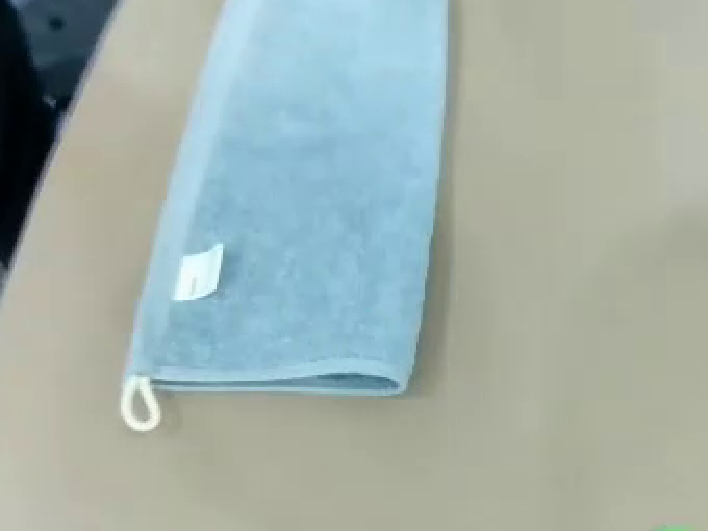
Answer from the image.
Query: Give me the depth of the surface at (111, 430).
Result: 412 mm
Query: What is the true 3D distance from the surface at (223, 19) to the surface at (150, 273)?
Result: 233 mm
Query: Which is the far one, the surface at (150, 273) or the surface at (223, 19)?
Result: the surface at (223, 19)
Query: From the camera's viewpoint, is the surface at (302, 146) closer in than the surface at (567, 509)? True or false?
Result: false
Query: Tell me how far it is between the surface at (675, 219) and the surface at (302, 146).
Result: 240 mm
